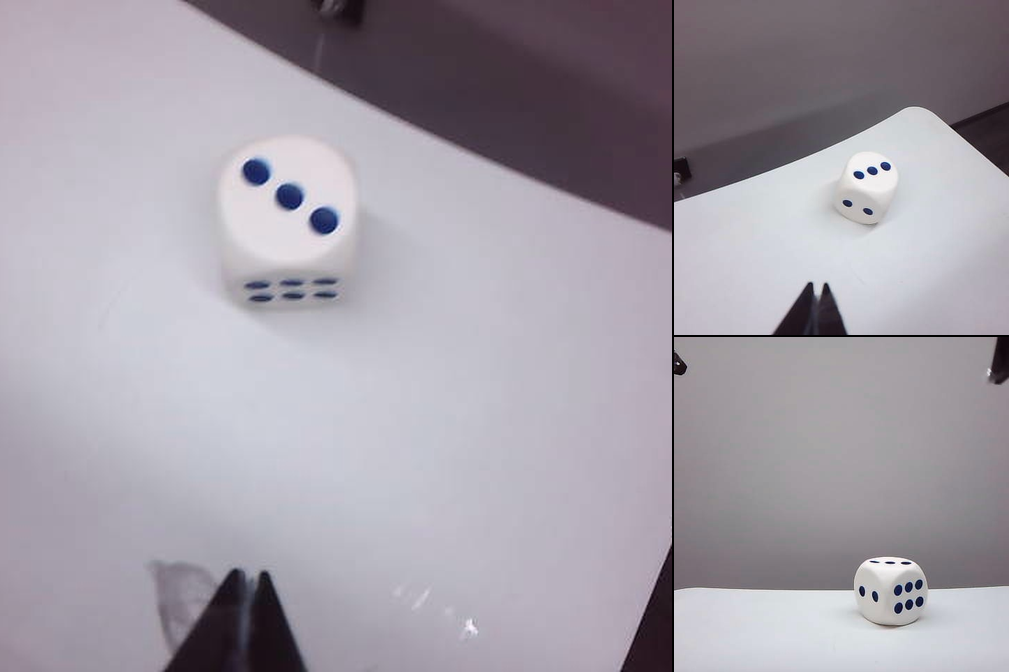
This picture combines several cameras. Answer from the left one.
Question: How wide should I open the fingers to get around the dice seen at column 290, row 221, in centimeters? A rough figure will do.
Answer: roughly 8 centimeters

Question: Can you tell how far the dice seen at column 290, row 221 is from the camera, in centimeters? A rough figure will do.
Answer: Its depth is about 36 centimeters.

